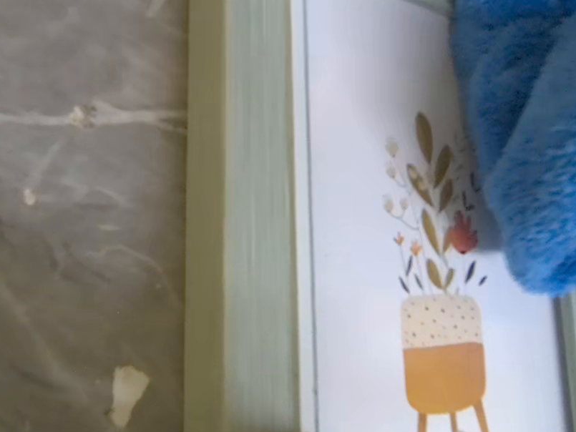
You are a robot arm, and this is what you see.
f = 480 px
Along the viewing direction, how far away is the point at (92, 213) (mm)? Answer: Roughly 93 mm
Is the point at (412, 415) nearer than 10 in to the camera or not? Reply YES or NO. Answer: YES
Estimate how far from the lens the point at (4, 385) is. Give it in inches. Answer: Roughly 3.2 in
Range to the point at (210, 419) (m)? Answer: Roughly 0.086 m
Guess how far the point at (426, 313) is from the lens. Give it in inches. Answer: Roughly 5.0 in
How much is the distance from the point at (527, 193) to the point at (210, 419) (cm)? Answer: Roughly 7.7 cm
